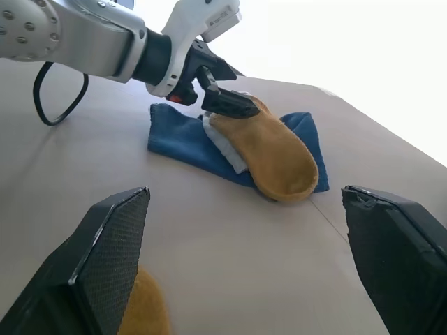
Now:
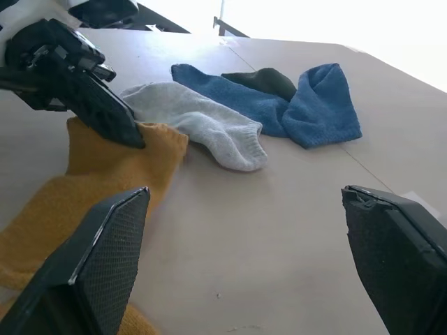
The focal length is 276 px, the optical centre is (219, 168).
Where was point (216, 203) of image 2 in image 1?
[180, 261]
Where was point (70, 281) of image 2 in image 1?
on the gripper
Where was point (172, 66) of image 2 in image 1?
[152, 105]
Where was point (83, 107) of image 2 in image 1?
moved
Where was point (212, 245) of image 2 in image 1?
[172, 310]
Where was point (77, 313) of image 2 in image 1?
on the gripper
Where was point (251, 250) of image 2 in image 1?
[212, 316]
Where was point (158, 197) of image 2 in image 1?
hidden
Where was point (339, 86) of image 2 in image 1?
[310, 136]
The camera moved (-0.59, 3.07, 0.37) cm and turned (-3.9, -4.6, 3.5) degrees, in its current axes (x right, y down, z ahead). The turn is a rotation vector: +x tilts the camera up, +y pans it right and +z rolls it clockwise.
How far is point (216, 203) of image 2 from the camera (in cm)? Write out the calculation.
Match in image 1: (180, 261)
Lens distortion: small
Corrected for the turn = (180, 261) rotated by (3.9, 4.6, -3.5) degrees = (208, 241)
Disparity in y = 241 - 203 = 38 px
Pixels from centre = 241 - 168 = 73 px
Depth = (focal length * move down - pixels from centre * move ahead) / disparity = (276 * 3.07 - 73 * 0.37) / 38 = (847.32 - 27.01) / 38 = 820.31 / 38 = 21.6 cm
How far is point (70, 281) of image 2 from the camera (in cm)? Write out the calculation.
Match in image 1: it moves with the camera, so can't triangulate
Depth by eye ~ 5.4 cm
